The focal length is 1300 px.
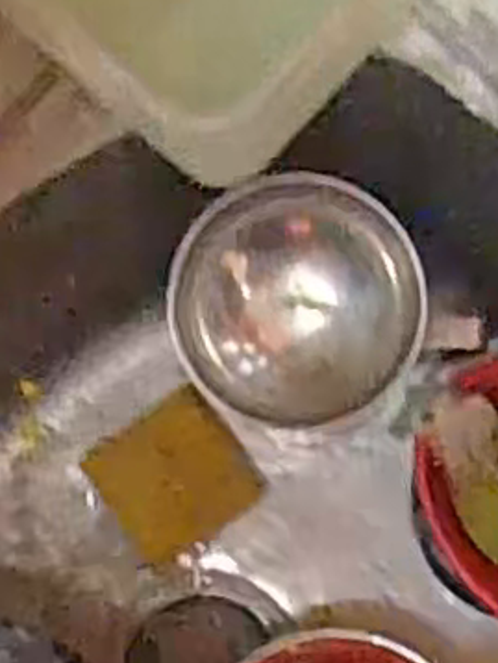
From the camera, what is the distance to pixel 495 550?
2.023 ft

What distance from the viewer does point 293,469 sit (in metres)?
0.74

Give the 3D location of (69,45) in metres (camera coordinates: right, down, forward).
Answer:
(-0.075, -0.120, 0.543)

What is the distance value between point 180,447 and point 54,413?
7.4 centimetres

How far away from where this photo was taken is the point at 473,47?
54.4cm

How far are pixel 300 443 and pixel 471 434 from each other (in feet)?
0.49

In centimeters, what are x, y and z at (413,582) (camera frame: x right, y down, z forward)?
(9.1, 13.9, 71.8)

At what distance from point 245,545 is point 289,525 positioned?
0.03m

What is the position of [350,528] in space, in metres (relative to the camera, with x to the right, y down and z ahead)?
(0.057, 0.111, 0.732)

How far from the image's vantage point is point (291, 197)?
57.9 cm

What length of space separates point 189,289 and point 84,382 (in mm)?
169

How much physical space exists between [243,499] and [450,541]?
0.15 m

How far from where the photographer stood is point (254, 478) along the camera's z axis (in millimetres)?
741

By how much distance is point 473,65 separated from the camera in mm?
544

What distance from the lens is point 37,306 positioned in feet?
2.37

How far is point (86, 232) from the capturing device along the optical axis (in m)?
0.73

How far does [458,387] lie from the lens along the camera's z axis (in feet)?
2.00

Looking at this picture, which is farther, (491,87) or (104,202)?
(104,202)
